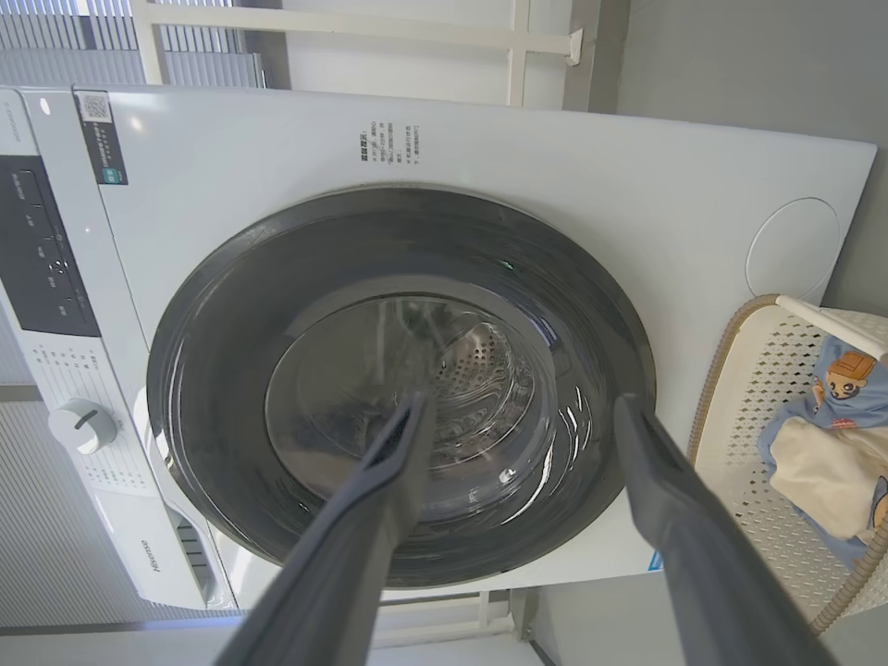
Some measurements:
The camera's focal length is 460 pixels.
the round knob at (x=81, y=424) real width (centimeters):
5
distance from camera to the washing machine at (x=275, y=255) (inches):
13
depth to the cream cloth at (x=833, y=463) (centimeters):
38
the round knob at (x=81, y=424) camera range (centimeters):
40
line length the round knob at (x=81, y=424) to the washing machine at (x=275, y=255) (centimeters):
27
